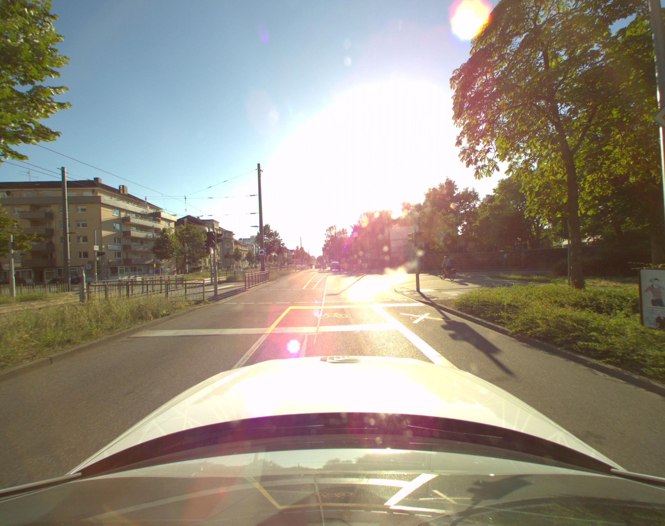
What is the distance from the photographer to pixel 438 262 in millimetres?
34283

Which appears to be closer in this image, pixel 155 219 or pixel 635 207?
pixel 635 207

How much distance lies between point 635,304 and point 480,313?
288 centimetres

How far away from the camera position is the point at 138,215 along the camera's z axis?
2139 inches

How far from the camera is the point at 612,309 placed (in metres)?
4.64

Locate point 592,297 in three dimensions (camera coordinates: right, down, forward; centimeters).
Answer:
(610, 83, 593)

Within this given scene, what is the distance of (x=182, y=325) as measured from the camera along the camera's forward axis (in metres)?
6.38

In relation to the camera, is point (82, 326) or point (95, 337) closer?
point (95, 337)

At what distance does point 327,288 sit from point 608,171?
40.3 ft

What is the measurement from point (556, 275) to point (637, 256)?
3.80 m

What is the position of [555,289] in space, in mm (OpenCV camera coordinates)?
(6162, 763, 7010)

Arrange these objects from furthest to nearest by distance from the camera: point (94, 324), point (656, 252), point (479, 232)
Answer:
point (479, 232)
point (656, 252)
point (94, 324)

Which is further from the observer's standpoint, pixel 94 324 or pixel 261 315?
pixel 261 315

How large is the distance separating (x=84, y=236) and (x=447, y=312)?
203 feet

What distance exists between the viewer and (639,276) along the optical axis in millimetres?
3753

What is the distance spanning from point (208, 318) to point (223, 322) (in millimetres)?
799

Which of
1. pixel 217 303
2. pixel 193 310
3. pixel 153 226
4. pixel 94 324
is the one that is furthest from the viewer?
pixel 153 226

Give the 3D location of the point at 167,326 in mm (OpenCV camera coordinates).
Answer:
(-4317, 1621, 6342)

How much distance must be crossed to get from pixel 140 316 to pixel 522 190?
12.1 metres

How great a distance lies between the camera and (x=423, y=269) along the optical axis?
3541 cm

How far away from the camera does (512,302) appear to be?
608 cm

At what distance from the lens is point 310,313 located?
306 inches

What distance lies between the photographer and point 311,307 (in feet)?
28.8
